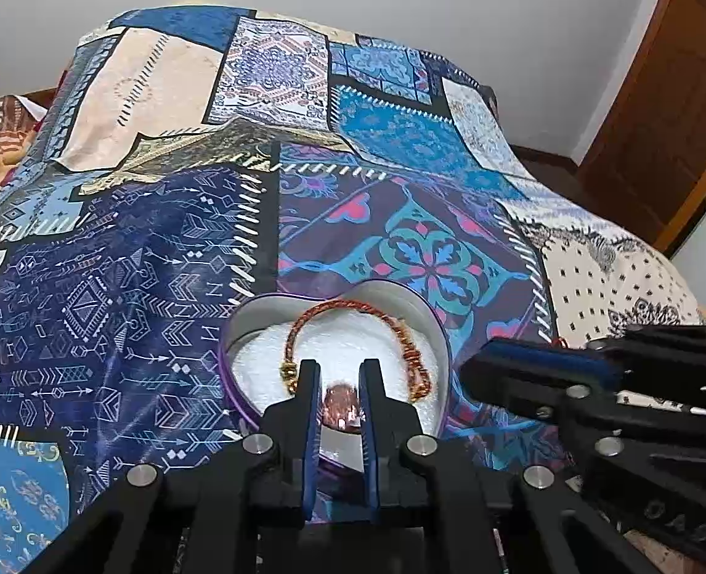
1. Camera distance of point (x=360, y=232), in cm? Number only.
23.1
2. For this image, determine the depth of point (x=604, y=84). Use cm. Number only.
152.2
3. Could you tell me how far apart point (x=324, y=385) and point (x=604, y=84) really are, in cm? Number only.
227.3
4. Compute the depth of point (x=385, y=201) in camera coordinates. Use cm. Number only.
25.1
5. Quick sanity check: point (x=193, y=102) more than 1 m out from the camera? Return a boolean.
False
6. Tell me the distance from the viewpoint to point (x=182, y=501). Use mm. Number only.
63
